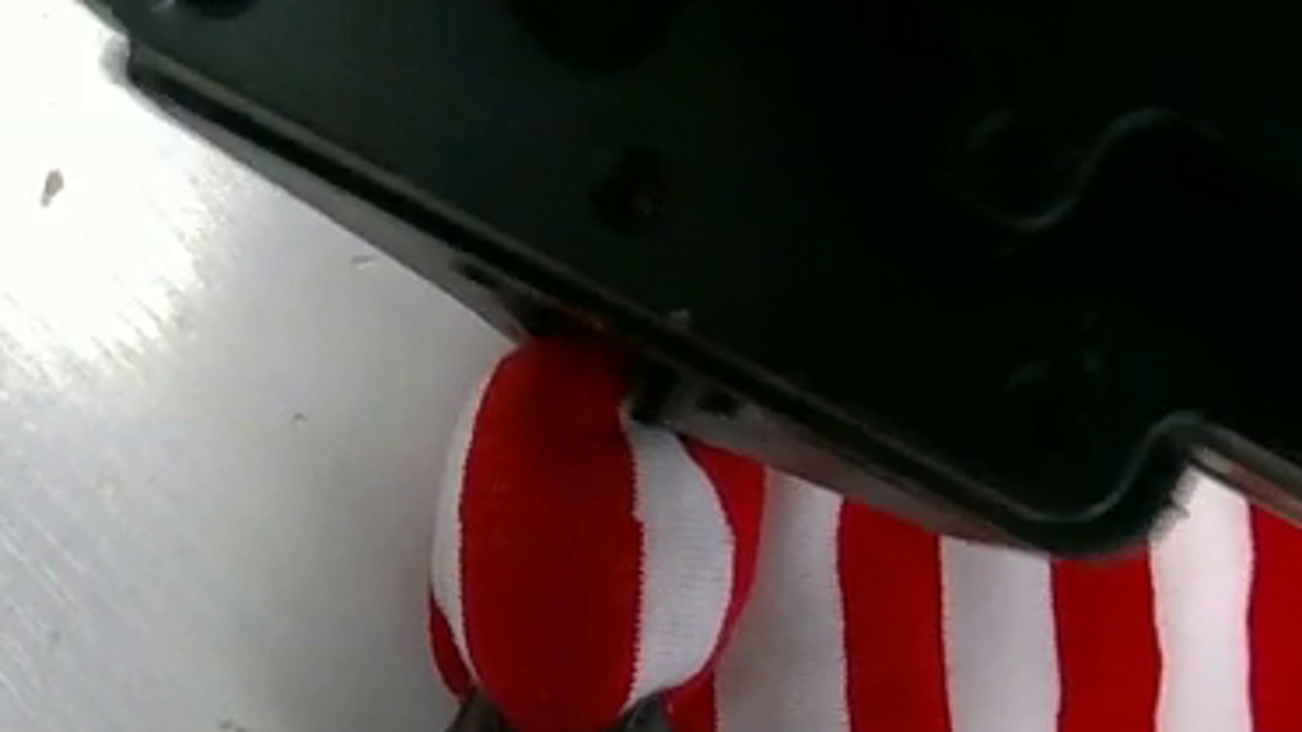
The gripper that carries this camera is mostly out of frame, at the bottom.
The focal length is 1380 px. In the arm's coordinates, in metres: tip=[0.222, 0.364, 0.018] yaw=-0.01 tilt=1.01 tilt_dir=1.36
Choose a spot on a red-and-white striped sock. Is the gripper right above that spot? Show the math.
Red-and-white striped sock: at (932, 726)
Where the gripper would land: (550, 723)
Error right in the image ≈ 0.047 m
Error up in the image ≈ -0.001 m
Image right, in the arm's axes = (cos(yaw), sin(yaw)) = (cos(-0.01), sin(-0.01)) = (1.000, -0.010)
Image up, in the arm's axes = (-sin(yaw), cos(yaw)) = (0.010, 1.000)
Move = error right · image right + error up · image up = 0.047 · (1.000, -0.010) + (-0.001) · (0.010, 1.000) = (0.047, -0.001) m
New position = tip + move = (0.222, 0.364) + (0.047, -0.001) = (0.269, 0.363) m
Distance to move = √(0.047² + (-0.001)²) = 0.047 m
Lined up (within 0.02 m)? 0.047 ≥ 0.02, so no
